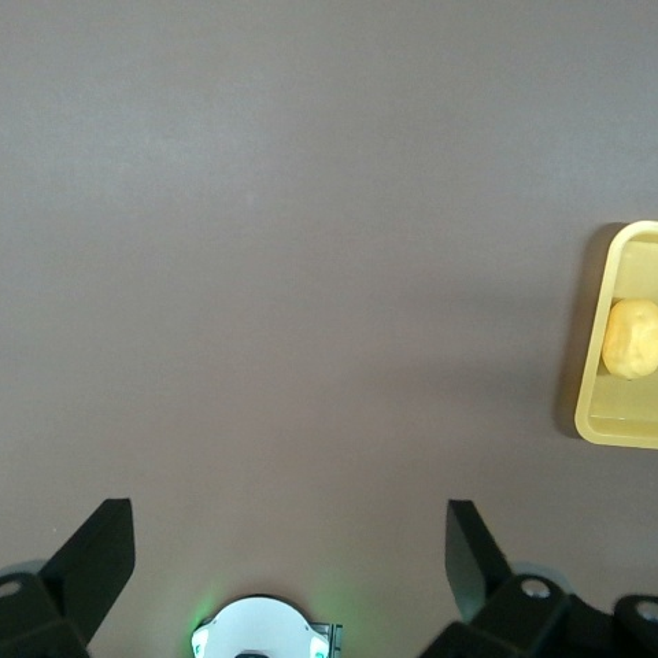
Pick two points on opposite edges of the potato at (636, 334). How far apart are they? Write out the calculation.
Actual size ≈ 8.7 cm
Edges: (627, 377), (644, 299)
Apparent size = sqrt((644 - 627)^2 + (377 - 299)^2) = 80 px
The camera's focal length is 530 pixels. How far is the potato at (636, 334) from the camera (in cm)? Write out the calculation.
Depth = focal length * actual size / apparent size = 530 * 8.7 / 80 = 57.6 cm
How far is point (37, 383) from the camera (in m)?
0.649
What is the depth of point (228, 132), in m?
0.578
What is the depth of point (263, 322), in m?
0.623
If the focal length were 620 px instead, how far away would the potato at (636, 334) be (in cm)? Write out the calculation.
Depth = focal length * actual size / apparent size = 620 * 8.7 / 80 = 67.4 cm
